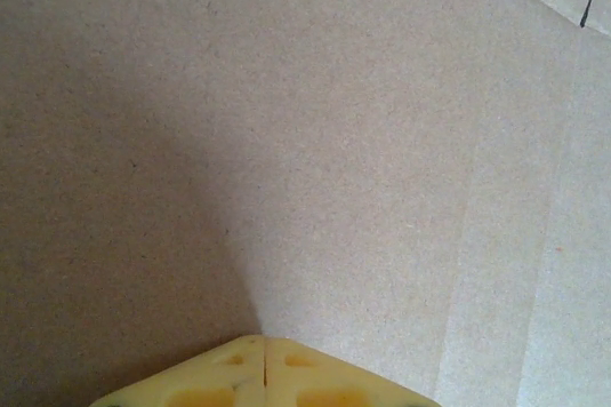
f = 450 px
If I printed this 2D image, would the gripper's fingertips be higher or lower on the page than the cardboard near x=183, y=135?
lower
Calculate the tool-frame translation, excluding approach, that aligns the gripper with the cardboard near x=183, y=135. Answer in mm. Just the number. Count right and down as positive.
-14, -45
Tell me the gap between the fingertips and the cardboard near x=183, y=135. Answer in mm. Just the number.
48
